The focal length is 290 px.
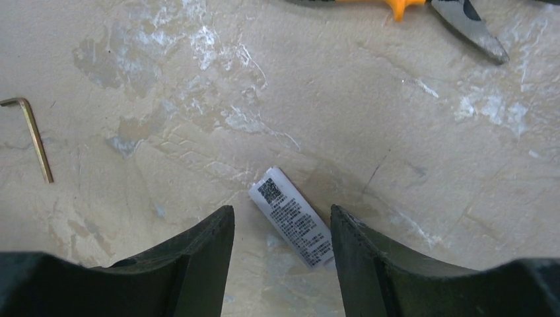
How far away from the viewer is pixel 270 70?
147mm

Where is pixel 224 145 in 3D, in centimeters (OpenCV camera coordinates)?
(-3.4, -0.9, 16.1)

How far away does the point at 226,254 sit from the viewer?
12.4cm

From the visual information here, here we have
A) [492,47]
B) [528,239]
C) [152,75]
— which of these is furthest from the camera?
[152,75]

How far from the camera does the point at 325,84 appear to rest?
14.1 centimetres

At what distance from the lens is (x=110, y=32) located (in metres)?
0.166

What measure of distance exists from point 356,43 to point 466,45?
0.047 m

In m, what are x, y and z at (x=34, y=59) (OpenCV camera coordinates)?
(-0.164, -0.067, 0.184)

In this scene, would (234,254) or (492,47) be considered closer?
(492,47)

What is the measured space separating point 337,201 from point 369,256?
2.75 inches

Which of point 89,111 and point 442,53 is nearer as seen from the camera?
point 442,53

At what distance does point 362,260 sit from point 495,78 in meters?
0.101

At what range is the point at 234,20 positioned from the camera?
146 millimetres

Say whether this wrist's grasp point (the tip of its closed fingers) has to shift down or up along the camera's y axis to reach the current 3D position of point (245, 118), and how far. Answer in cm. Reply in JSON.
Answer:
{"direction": "up", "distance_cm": 5.0}

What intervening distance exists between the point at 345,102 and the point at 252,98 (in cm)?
4.8

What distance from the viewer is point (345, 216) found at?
0.398 ft

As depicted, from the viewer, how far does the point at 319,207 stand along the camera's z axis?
15.4 centimetres

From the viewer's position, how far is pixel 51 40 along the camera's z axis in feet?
0.585

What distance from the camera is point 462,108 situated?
0.419 ft

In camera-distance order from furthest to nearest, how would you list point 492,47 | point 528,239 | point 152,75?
1. point 152,75
2. point 528,239
3. point 492,47

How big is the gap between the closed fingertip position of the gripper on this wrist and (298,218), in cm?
1.4

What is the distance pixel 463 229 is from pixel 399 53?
0.089 metres

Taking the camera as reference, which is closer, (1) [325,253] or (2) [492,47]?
(2) [492,47]

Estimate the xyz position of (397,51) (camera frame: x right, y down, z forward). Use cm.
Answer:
(5.1, -5.1, 13.0)

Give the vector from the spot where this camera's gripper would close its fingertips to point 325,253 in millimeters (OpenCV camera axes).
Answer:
(24, 24, 10)

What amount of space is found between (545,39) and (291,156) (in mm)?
119

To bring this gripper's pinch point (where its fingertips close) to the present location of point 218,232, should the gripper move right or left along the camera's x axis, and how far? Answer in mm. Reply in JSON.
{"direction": "left", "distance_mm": 23}
